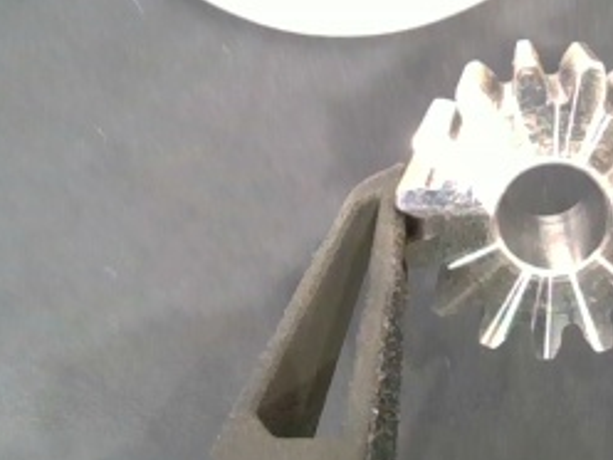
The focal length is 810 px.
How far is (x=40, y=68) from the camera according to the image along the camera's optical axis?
0.213m

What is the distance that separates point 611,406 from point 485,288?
4.10 inches

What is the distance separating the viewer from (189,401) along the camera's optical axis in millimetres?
218

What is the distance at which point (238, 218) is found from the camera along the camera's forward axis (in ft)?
0.678

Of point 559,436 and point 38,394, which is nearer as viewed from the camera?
point 559,436

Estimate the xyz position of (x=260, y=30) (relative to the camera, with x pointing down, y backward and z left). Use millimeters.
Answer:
(-48, -198, 10)

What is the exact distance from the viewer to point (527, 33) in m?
0.182

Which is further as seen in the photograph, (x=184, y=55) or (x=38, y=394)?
(x=38, y=394)

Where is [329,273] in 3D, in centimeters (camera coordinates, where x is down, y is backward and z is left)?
(0.5, -9.7, -0.3)

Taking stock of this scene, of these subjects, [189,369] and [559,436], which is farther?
[189,369]

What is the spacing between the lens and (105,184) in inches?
8.42

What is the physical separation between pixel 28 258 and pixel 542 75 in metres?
0.159

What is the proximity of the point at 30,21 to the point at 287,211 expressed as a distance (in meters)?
0.077

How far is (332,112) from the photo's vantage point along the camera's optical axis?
0.196 meters

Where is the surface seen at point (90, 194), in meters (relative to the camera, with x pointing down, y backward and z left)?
(-0.009, -0.215, 0.052)

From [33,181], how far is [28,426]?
6.5 cm

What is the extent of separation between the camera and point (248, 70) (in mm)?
200

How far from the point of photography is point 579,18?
0.178 meters

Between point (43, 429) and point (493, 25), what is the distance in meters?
0.156

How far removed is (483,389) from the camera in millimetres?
198

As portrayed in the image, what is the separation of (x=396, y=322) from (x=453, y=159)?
2.3 centimetres
